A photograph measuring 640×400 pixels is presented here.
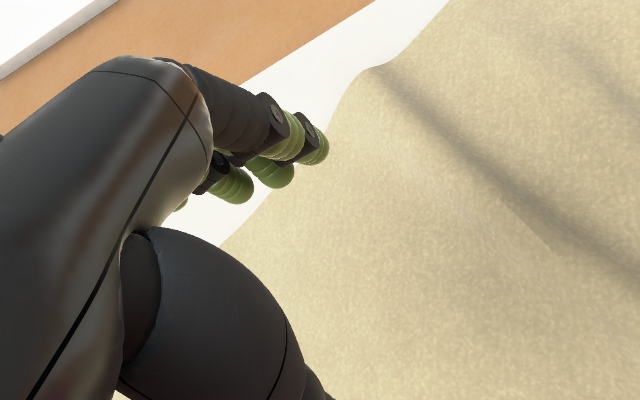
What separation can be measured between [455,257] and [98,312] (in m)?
0.248

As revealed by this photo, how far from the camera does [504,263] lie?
0.293 metres

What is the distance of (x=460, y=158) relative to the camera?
0.312 metres

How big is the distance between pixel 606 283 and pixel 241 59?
0.331 metres

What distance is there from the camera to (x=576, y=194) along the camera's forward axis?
0.941 ft

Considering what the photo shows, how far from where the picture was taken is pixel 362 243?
13.55 inches

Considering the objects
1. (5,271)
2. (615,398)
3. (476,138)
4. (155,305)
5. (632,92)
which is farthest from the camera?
(476,138)

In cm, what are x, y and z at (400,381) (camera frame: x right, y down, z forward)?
(4.0, 9.0, 30.5)

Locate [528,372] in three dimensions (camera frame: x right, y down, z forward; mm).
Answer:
(95, 78, 278)

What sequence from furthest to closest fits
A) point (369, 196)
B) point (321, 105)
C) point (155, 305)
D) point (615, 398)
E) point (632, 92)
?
point (321, 105) → point (369, 196) → point (632, 92) → point (615, 398) → point (155, 305)

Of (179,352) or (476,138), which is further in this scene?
(476,138)

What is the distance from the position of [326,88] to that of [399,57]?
57mm

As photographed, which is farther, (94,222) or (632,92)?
(632,92)

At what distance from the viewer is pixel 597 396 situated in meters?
0.265

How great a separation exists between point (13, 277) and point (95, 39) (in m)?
0.618

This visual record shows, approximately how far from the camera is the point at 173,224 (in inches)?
17.56

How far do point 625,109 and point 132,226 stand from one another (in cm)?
25.3

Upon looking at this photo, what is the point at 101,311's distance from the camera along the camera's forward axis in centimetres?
8.4

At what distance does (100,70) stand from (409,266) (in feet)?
0.743

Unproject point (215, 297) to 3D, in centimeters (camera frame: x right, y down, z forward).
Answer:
(-1.7, 1.6, 10.0)

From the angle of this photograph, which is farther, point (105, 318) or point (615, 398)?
point (615, 398)

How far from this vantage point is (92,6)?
638mm

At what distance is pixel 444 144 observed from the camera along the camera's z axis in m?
0.319
